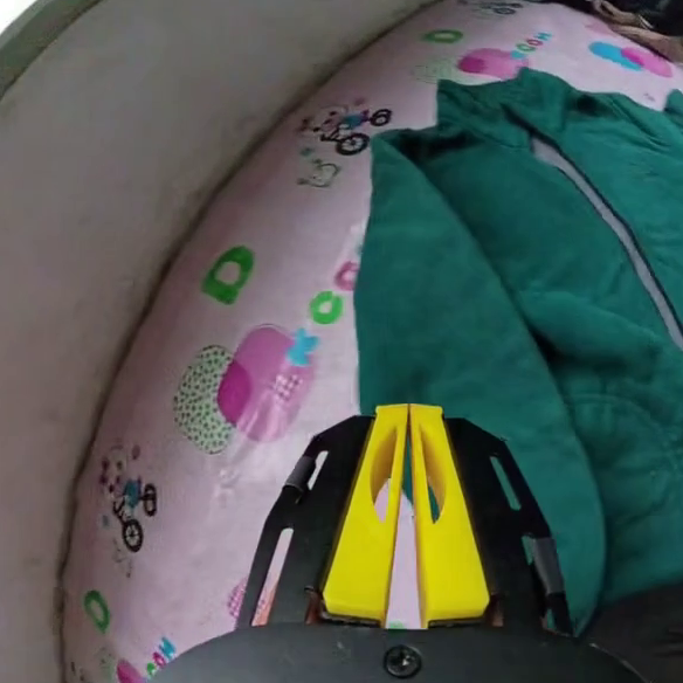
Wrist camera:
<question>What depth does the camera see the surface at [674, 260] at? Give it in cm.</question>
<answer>27.2 centimetres</answer>
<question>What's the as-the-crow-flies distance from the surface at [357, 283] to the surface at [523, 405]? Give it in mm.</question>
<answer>216 millimetres</answer>
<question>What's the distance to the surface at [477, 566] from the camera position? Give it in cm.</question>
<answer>5.7 centimetres</answer>
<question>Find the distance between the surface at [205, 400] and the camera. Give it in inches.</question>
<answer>17.9 inches</answer>
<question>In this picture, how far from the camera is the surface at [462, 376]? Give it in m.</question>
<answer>0.306 metres</answer>
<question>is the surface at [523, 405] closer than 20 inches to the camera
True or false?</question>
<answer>true</answer>
